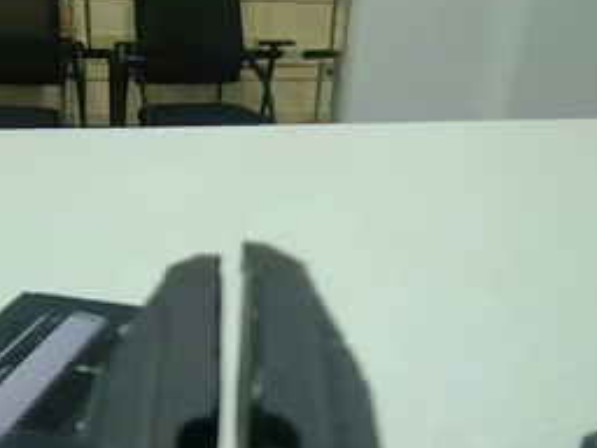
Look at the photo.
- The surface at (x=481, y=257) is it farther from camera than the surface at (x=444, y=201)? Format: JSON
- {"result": false}
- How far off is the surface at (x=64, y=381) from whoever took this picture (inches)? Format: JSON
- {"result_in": 7.2}
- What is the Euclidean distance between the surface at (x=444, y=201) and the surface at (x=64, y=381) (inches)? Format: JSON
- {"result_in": 13.1}
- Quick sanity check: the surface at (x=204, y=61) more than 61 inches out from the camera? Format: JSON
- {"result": true}
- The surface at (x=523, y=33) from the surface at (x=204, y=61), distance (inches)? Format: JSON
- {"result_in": 49.6}
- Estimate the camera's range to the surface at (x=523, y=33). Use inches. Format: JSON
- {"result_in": 115.8}
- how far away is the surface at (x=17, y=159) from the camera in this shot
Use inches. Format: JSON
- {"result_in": 20.0}
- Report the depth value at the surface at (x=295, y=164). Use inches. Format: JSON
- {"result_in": 21.2}
